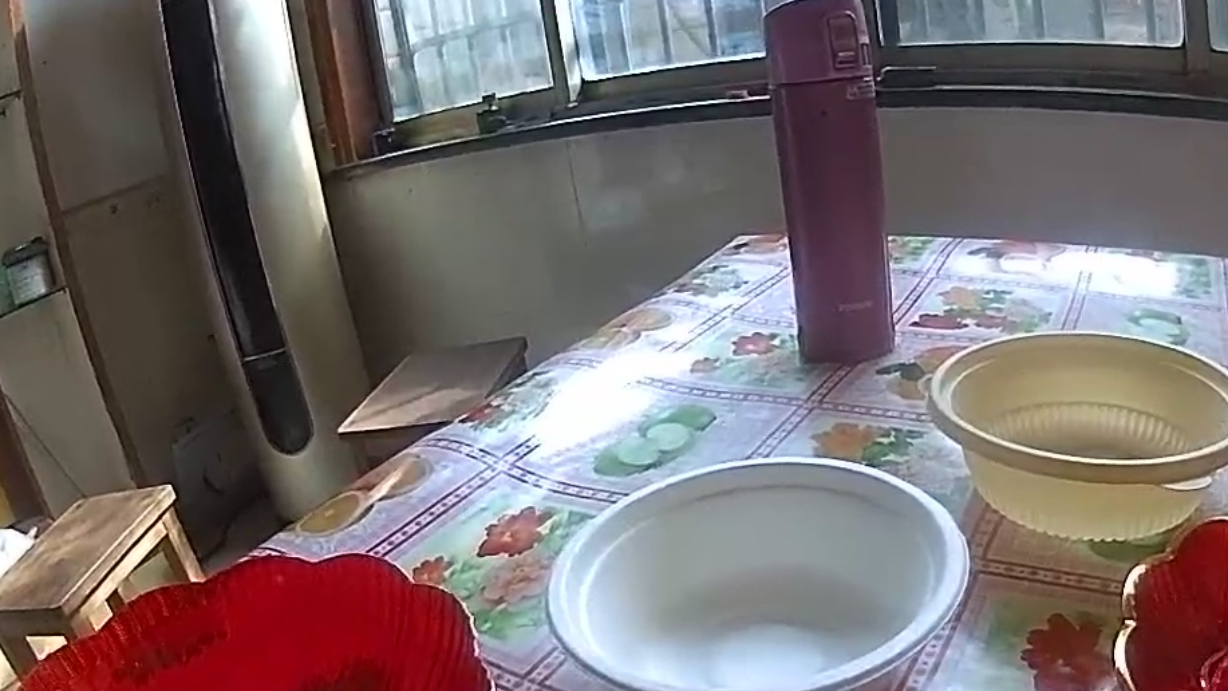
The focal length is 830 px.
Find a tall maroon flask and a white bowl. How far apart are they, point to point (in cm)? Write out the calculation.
Tall maroon flask: pixel (817, 40), depth ≈ 41.0 cm
White bowl: pixel (757, 603), depth ≈ 29.6 cm
Gap across the image ≈ 28.8 cm
Depth gap = 41.0 - 29.6 = 11.4 cm
Straight-line distance = √(gap across the image² + depth gap²) = √(28.8² + 11.4²) = 31.0 cm
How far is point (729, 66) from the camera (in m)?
1.47
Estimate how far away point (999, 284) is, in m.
0.59
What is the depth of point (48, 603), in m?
0.90
